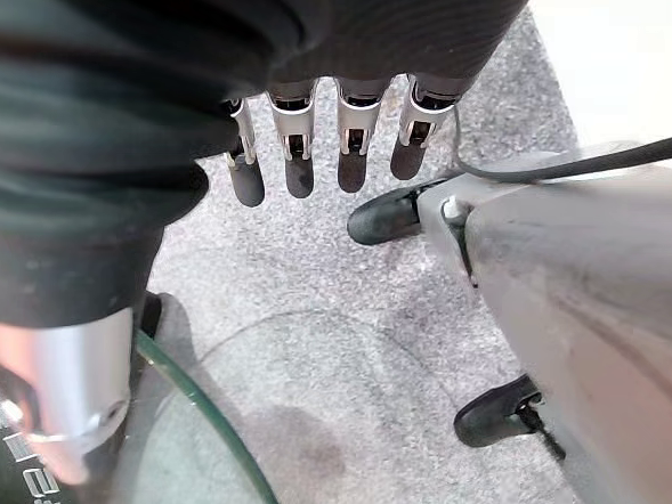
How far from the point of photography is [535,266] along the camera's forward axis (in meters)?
0.163

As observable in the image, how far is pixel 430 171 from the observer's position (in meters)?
0.563

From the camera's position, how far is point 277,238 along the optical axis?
594 mm

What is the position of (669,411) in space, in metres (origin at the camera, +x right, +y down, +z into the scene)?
(0.089, 0.043, 0.097)

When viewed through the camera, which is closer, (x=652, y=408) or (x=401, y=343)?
(x=652, y=408)

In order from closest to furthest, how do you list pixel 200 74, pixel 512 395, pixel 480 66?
pixel 200 74 → pixel 480 66 → pixel 512 395

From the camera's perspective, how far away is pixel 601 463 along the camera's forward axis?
5.43 inches

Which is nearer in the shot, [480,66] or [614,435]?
[480,66]

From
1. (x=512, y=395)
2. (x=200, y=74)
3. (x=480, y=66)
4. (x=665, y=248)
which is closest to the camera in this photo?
(x=200, y=74)

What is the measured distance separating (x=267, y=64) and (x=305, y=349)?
0.583 m

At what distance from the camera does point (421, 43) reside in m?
0.072

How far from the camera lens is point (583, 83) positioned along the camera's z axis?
54.0 centimetres

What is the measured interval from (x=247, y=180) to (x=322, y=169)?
0.451 m

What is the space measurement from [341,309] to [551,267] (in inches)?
18.14

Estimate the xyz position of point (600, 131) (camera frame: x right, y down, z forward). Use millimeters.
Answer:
(378, -171, 543)

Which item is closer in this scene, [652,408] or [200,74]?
[200,74]

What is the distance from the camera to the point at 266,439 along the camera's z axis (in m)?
0.640

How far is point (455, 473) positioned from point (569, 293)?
0.608 m

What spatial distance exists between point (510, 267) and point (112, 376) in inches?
6.95

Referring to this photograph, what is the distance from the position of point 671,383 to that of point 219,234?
1.918 ft

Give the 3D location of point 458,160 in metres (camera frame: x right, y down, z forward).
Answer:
(0.183, -0.137, 0.559)

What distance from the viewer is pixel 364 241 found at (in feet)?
1.865

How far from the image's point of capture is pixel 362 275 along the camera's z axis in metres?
0.590
